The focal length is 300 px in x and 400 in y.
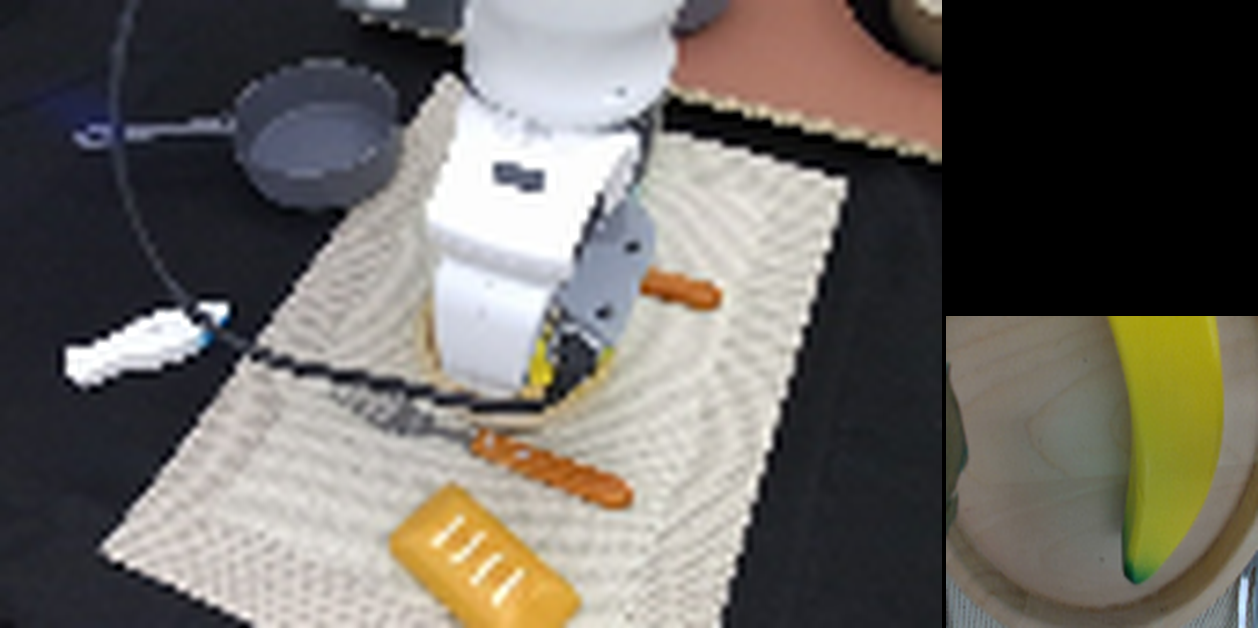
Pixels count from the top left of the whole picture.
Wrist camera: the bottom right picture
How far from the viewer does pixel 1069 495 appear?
3.99 inches

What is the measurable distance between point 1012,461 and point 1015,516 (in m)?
0.016

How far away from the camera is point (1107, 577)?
0.112 m

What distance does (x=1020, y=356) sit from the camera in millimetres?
89

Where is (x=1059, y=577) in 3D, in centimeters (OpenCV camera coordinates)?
(-1.6, 2.9, 11.2)

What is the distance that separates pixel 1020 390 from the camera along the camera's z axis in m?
0.091

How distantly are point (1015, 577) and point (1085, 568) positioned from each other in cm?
2.7

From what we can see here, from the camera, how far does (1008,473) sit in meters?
0.100

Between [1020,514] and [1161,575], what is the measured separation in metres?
0.054

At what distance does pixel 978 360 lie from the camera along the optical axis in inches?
3.50

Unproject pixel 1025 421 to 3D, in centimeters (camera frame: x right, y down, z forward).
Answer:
(-2.4, -1.2, 9.4)

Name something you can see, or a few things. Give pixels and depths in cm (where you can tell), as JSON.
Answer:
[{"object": "round wooden plate", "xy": [1044, 488], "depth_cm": 10.1}, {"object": "yellow banana", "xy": [1171, 439]}]

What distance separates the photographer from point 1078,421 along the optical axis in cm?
9.3

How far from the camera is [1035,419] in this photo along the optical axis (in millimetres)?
94
